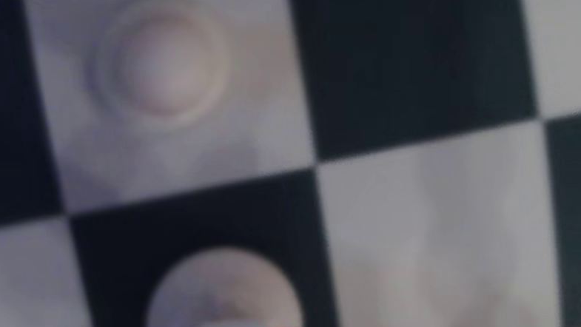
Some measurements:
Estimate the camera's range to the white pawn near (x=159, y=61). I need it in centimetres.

I'd estimate 11.6 centimetres.

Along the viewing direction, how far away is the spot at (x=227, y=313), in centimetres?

Around 12.5 centimetres.

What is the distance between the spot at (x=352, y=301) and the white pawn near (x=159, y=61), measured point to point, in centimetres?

Approximately 4.8 centimetres.

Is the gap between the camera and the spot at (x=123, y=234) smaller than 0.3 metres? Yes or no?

Yes.

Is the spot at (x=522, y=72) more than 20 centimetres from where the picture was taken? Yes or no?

No.

